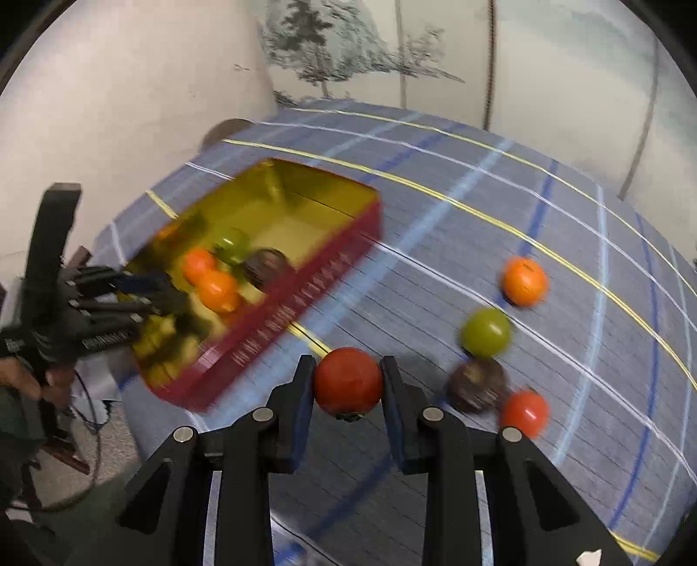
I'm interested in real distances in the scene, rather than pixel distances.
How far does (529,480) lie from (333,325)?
168 mm

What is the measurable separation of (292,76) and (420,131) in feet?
4.426

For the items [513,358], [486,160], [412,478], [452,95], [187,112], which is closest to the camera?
[412,478]

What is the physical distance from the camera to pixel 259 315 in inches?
6.49

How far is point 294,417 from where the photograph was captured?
0.254 ft

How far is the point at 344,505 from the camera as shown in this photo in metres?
0.124

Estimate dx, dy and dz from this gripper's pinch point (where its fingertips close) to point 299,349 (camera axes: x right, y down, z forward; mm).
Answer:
(-35, 3, 62)

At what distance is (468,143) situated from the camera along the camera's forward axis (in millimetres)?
374

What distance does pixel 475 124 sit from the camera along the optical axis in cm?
67.6

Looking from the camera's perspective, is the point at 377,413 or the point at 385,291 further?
the point at 385,291

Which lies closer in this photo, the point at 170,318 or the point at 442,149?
the point at 170,318

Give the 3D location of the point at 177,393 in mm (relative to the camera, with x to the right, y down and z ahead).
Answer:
(-105, 61, 135)

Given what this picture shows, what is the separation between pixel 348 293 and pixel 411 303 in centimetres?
5.1

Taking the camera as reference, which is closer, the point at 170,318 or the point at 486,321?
the point at 486,321

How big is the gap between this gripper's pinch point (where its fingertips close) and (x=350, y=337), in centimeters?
6.3

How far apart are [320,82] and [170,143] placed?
0.946 meters

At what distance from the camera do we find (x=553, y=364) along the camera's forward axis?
155 mm

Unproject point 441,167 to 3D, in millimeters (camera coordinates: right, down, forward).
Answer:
(131, -176, 321)

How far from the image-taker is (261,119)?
1.486 meters

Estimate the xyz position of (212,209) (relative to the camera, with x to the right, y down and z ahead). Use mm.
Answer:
(-154, -99, 268)

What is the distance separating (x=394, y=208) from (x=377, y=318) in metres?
0.138

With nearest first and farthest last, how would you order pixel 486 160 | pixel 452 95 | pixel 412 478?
pixel 412 478
pixel 486 160
pixel 452 95

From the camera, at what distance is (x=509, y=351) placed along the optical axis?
0.169 m

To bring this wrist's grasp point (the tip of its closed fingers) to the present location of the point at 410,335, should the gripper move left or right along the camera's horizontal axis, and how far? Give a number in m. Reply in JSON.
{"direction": "right", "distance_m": 0.045}

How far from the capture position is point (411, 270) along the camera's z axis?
8.74 inches

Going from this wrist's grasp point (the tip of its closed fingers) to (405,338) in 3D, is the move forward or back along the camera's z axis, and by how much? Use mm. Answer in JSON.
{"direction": "forward", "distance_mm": 57}
